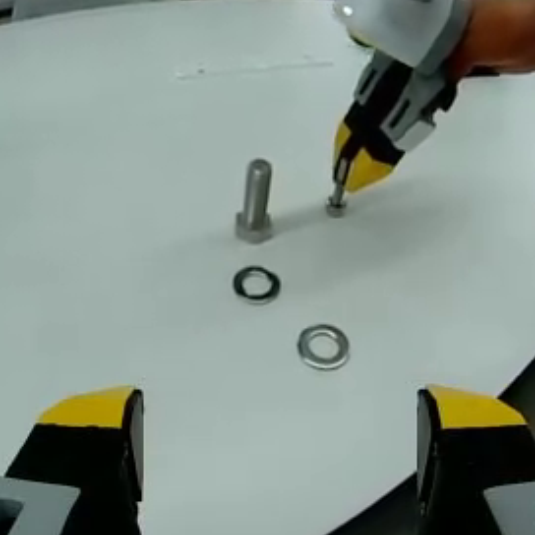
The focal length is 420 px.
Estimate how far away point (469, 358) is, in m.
0.276
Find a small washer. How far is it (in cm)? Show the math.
Location: (323, 331)
Opposite edges: (297, 347), (349, 347)
Span in the image = 349 - 297 = 52 px
True span ~ 3.6 cm
Distance from the camera = focal length * true span / span in the image = 420 * 3.6 / 52 = 29.1 cm
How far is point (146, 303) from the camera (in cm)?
28.5
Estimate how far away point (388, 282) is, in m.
0.331
